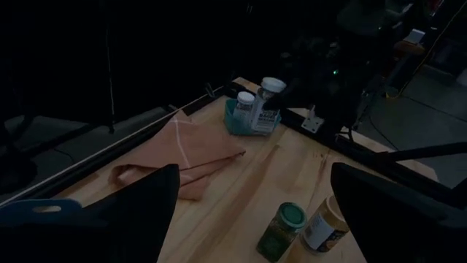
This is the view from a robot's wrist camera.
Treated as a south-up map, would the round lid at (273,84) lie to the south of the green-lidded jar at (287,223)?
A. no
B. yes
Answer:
B.
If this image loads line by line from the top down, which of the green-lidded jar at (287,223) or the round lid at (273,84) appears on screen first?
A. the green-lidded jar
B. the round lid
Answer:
B.
